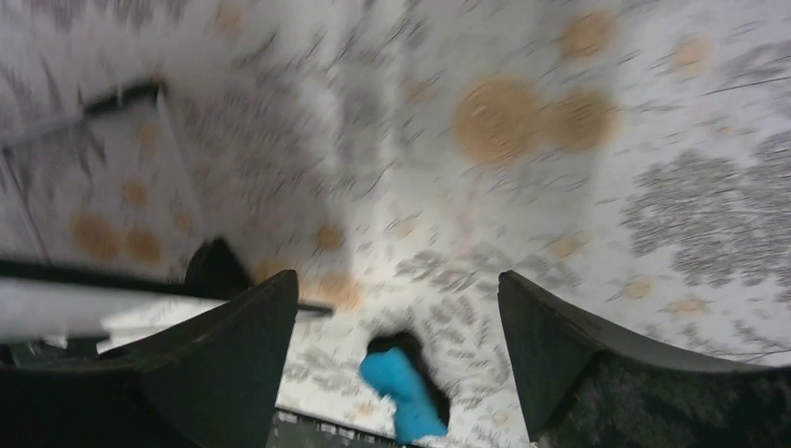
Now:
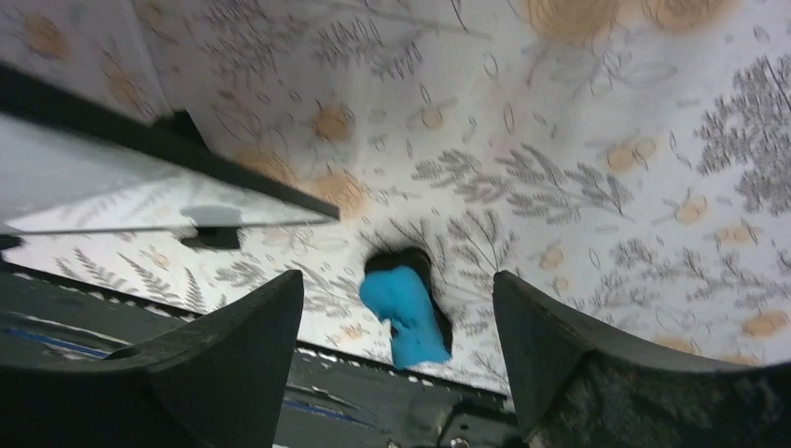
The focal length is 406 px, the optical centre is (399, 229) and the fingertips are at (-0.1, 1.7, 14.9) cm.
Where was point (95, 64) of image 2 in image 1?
[165, 208]
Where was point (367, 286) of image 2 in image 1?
[366, 366]
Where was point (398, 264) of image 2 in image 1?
[391, 347]
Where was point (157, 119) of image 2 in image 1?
[201, 246]
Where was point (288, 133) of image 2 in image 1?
[298, 246]
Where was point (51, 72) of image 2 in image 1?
[137, 216]
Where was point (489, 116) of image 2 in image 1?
[447, 223]
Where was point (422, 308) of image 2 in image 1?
[416, 385]
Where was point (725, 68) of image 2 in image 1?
[628, 174]
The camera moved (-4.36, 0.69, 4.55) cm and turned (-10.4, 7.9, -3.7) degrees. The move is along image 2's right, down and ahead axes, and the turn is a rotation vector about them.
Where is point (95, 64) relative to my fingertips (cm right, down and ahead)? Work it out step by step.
Same point in image 1: (165, 208)
Lens distortion: small
Without the rotation = (165, 208) rotated by (10.4, -7.9, 3.7) degrees = (79, 107)
Parallax in y = 107 - 64 = 43 px
Pixels from centre = 107 - 229 = -122 px
Depth = (focal length * move down - pixels from centre * move ahead) / parallax = (406 * 0.69 - (-122) * 4.55) / 43 = (280.14 - (-555.1)) / 43 = 835.24 / 43 = 19.4 cm
Right of the camera ~ -14.7 cm
Down from the camera ~ -8.0 cm
From the fingertips = (right, down, depth) - fingertips = (-14.7, -8.0, 19.4) - (-0.1, 1.7, 14.9) = (-14.6, -9.7, 4.5) cm
Would closing now pinch that exact spot? no
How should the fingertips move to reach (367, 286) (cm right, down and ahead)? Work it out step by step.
Same point in image 1: (366, 366)
Lens distortion: small
Without the rotation = (366, 366) rotated by (10.4, -7.9, 3.7) degrees = (305, 286)
Parallax in x = 305 - 367 = -62 px
Pixels from centre = 305 - 399 = -94 px
Depth = (focal length * move right - pixels from centre * move ahead) / parallax = (406 * (-4.36) - (-94) * 4.55) / (-62) = (-1770.16 - (-427.7)) / (-62) = -1342.46 / (-62) = 21.7 cm
Right of the camera = (x - centre x) * depth / focal length = (367 - 399) * 21.7 / 406 = -1.7 cm
Down from the camera = (y - centre y) * depth / focal length = (286 - 229) * 21.7 / 406 = 3.0 cm
From the fingertips = (right, down, depth) - fingertips = (-1.7, 3.0, 21.7) - (-0.1, 1.7, 14.9) = (-1.6, 1.3, 6.8) cm
Would closing now pinch that exact spot? no
